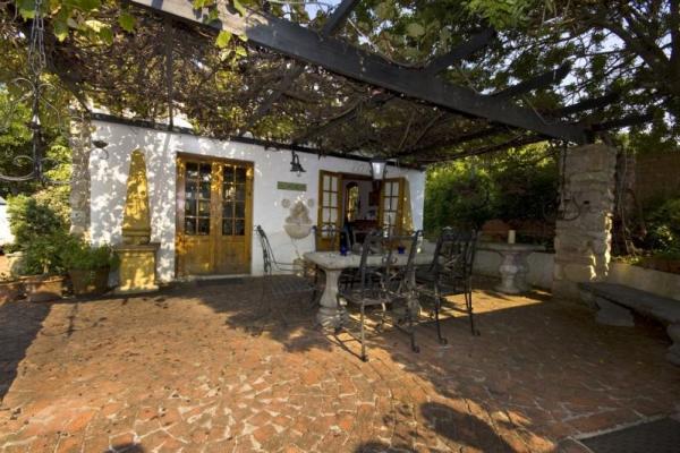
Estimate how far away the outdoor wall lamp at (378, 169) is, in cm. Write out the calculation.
Edges: (378, 159), (378, 180)
True size ~ 31.7 cm
Apparent size = 180 - 159 = 21 px
Focal length ~ 330 px
Distance from the camera = focal length * true size / apparent size = 330 * 31.7 / 21 = 498.1 cm
